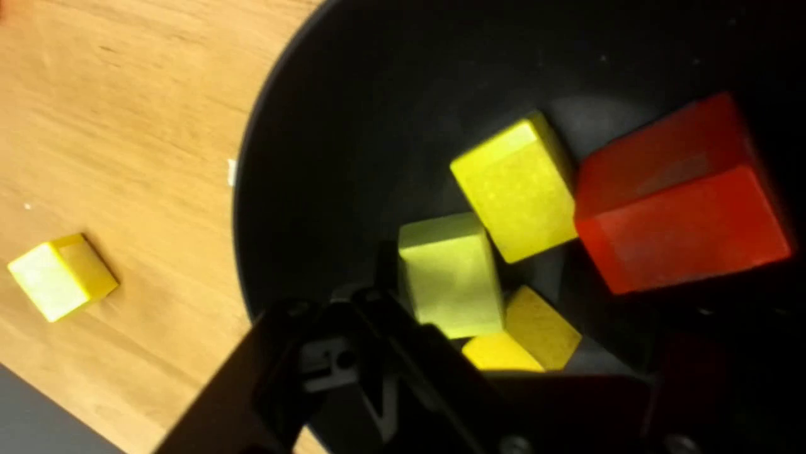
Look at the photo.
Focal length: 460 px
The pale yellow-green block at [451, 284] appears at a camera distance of 15.3 cm.
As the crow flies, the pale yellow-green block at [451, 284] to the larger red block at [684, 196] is 7.3 cm.
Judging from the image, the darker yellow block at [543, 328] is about 2.9 cm long.
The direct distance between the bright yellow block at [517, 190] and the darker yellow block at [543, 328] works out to 5.6 cm.
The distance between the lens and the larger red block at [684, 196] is 10.2 cm.
